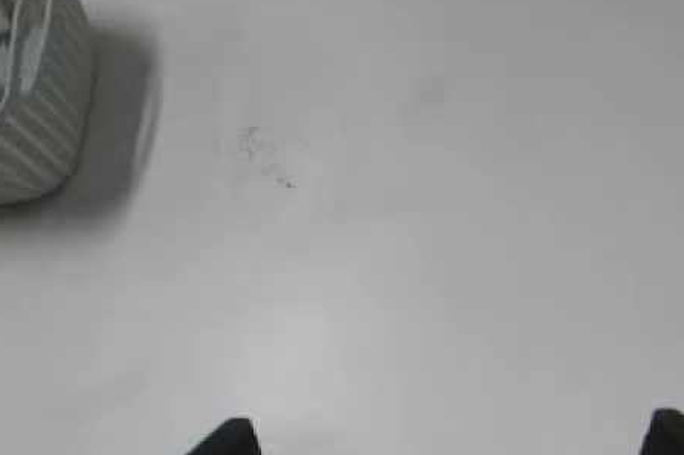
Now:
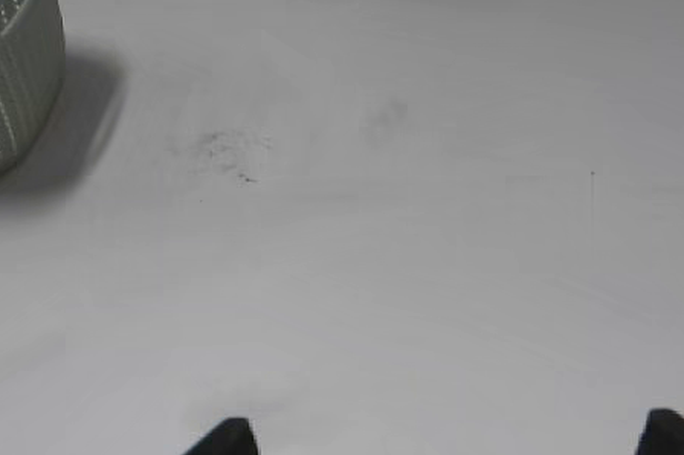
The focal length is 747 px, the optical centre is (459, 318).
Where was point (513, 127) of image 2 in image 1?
[558, 106]
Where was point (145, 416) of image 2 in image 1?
hidden
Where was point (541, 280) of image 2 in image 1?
[571, 306]
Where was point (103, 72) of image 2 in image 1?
[135, 49]
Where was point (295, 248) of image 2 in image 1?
[336, 270]
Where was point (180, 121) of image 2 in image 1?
[218, 112]
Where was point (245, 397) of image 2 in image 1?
[299, 435]
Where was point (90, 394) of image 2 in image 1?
[171, 431]
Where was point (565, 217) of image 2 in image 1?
[603, 227]
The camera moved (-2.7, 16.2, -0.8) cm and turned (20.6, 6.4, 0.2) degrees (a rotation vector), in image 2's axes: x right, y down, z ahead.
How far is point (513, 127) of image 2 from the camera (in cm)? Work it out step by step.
Match in image 1: (558, 106)
Lens distortion: small
Without the rotation = (558, 106) rotated by (-20.6, -6.4, -0.2) degrees = (471, 381)
Shift in y = 381 − 127 = 254 px
Pixels from centre = 381 − 318 = 63 px
Depth = (focal length × move down − pixels from centre × move ahead) ÷ shift = (747 × 16.2 − 63 × (-0.8)) ÷ 254 = (12101.4 − (-50.4)) ÷ 254 = 12151.8 ÷ 254 = 47.8 cm
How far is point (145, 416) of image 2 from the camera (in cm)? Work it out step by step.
Match in image 1: hidden, so can't triangulate
Depth by eye ≈ 34.2 cm
